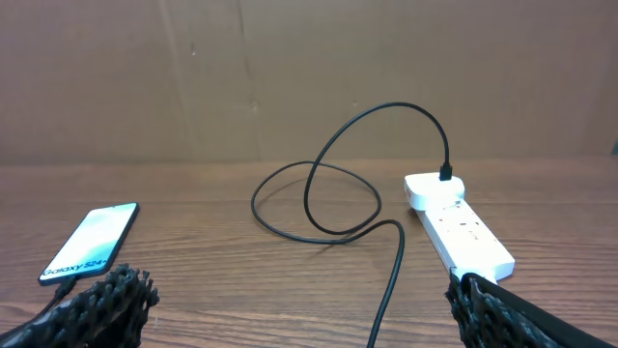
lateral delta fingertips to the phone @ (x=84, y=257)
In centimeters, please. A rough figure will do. left 28
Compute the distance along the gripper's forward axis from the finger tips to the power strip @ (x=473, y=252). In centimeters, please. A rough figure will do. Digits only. 19
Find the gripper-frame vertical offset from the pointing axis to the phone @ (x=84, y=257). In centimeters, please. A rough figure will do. down 19
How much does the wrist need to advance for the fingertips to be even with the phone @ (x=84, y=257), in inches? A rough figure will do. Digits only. 9
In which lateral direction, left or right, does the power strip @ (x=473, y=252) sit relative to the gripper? right
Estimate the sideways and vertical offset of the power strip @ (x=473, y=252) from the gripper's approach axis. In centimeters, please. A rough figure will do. right 17 and down 14
